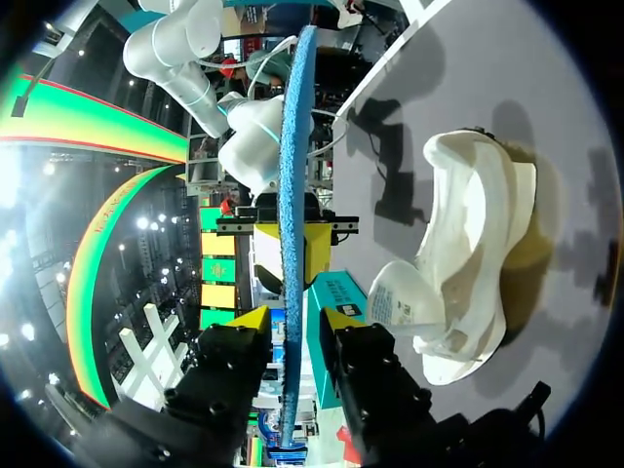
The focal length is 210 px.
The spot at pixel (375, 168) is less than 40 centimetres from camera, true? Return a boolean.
False
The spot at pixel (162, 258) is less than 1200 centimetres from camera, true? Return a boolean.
True
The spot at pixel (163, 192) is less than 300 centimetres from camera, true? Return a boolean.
False
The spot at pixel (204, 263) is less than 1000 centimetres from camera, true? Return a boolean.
True
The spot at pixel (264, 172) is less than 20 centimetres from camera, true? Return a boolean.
False
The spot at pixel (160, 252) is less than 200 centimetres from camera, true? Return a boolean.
False
